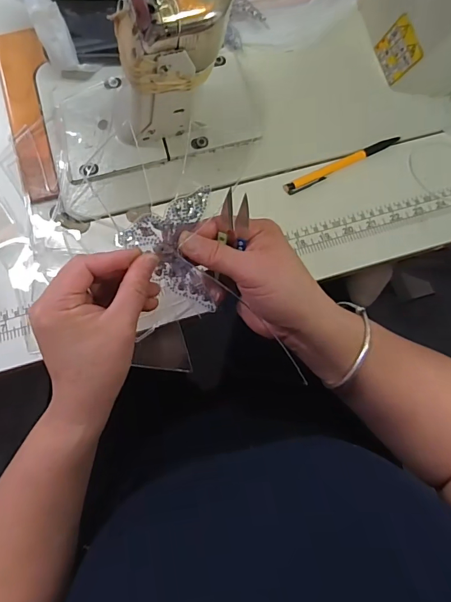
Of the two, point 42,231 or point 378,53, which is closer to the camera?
point 42,231

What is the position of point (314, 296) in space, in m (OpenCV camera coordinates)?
(0.060, -0.007, 0.305)

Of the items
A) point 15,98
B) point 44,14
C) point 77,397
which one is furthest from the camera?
point 15,98

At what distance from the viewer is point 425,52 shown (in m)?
0.379

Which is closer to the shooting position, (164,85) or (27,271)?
(164,85)

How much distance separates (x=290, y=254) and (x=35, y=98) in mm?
303

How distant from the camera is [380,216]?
425 mm

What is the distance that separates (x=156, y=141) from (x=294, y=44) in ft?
0.619

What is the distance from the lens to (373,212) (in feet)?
1.397

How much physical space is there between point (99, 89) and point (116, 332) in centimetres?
26.0

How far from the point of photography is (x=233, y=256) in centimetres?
29.5

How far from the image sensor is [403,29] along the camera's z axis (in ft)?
1.273

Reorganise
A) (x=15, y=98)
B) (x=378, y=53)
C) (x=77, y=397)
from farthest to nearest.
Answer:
1. (x=378, y=53)
2. (x=15, y=98)
3. (x=77, y=397)

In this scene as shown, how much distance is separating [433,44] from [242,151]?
19.8 cm

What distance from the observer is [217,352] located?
622 mm

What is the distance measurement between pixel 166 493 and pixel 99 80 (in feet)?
1.200

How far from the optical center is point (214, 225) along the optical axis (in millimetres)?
308

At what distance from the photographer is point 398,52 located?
40.8 centimetres

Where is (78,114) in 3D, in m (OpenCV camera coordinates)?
(-0.147, -0.186, 0.376)

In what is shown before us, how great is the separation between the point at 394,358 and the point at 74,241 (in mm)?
286

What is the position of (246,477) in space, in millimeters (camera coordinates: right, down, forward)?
(11, 107, 299)

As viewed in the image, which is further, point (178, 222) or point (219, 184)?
point (219, 184)

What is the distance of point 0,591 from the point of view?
29.8 centimetres
